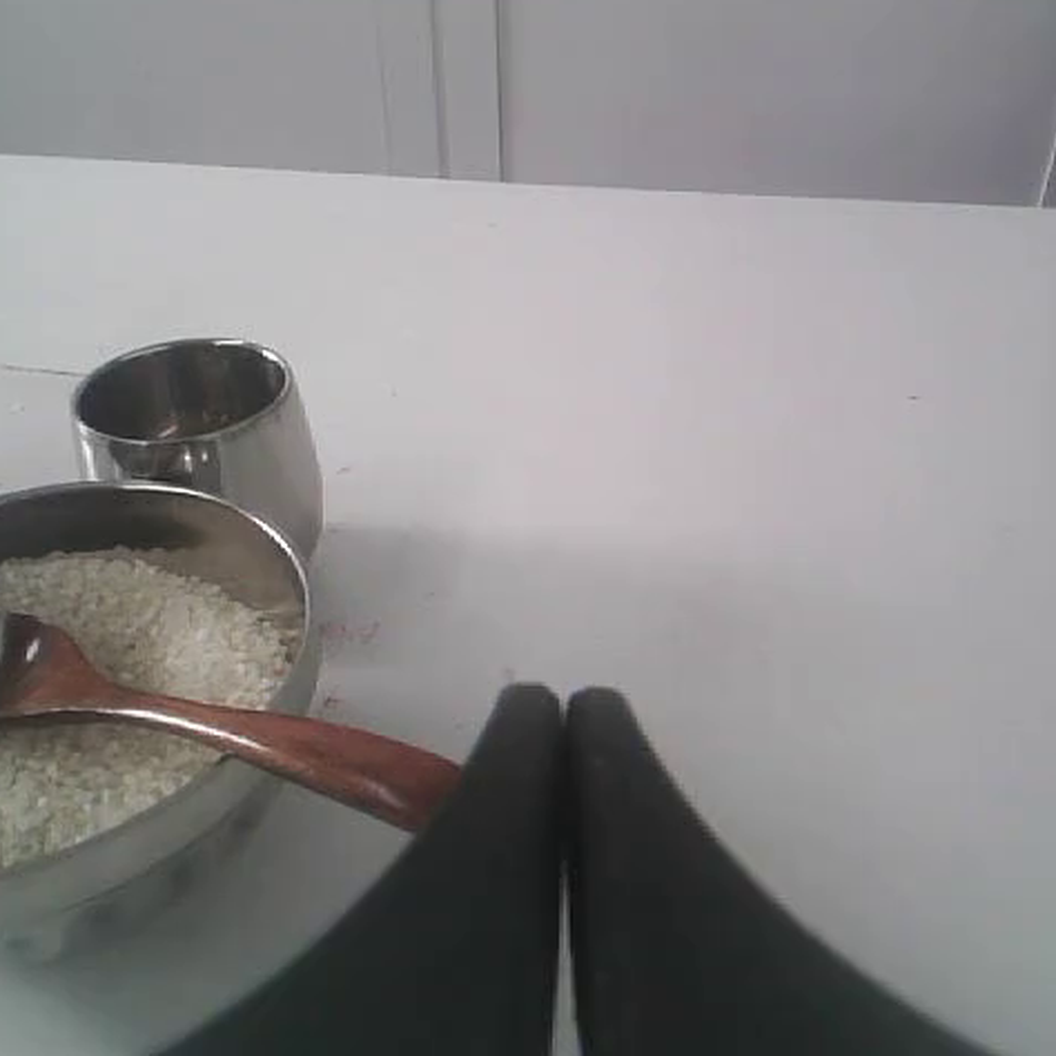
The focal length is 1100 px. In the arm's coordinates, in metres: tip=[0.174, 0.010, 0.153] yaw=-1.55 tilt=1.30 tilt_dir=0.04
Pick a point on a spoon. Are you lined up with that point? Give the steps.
Spoon: pixel (181, 720)
Going straight down, the gripper lands: below the picture
Offset right in the picture ≈ -0.081 m
Offset up in the picture ≈ 0.083 m
Picture right, in the arm's axes = (cos(yaw), sin(yaw)) = (cos(-1.55), sin(-1.55)) = (0.021, -1.000)
Picture up, in the arm's axes = (-sin(yaw), cos(yaw)) = (1.000, 0.021)
Move = offset right × picture right + offset up × picture up = -0.081 × (0.021, -1.000) + 0.083 × (1.000, 0.021) = (0.081, 0.083) m
New position = tip + move = (0.174, 0.010) + (0.081, 0.083) = (0.255, 0.093) m
Distance to move = √(0.081² + 0.083²) = 0.116 m
Lined up (within 0.02 m)? 0.116 ≥ 0.02, so no
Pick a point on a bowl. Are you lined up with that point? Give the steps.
Bowl: pixel (181, 504)
Going straight down, the gripper lands: below the picture
Offset right in the picture ≈ -0.112 m
Offset up in the picture ≈ 0.181 m
Picture right, in the arm's axes = (cos(yaw), sin(yaw)) = (cos(-1.55), sin(-1.55)) = (0.021, -1.000)
Picture up, in the arm's axes = (-sin(yaw), cos(yaw)) = (1.000, 0.021)
Move = offset right × picture right + offset up × picture up = -0.112 × (0.021, -1.000) + 0.181 × (1.000, 0.021) = (0.179, 0.116) m
New position = tip + move = (0.174, 0.010) + (0.179, 0.116) = (0.353, 0.126) m
Distance to move = √(0.179² + 0.116²) = 0.213 m
Lined up (within 0.02 m)? 0.213 ≥ 0.02, so no
